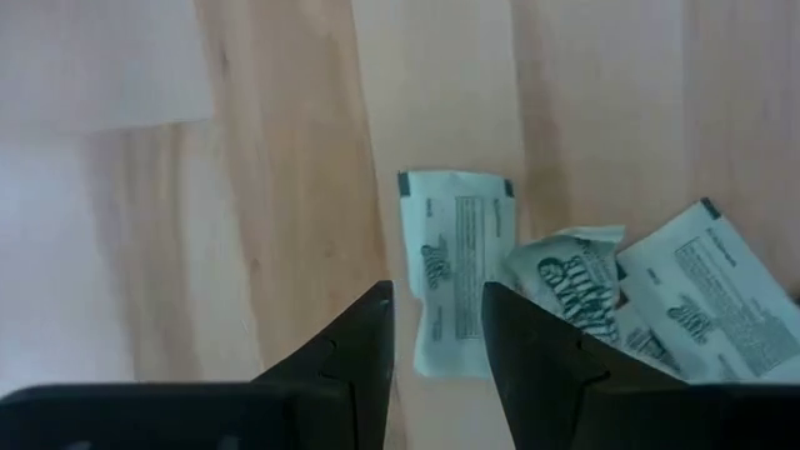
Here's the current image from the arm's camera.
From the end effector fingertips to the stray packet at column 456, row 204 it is three centimetres.
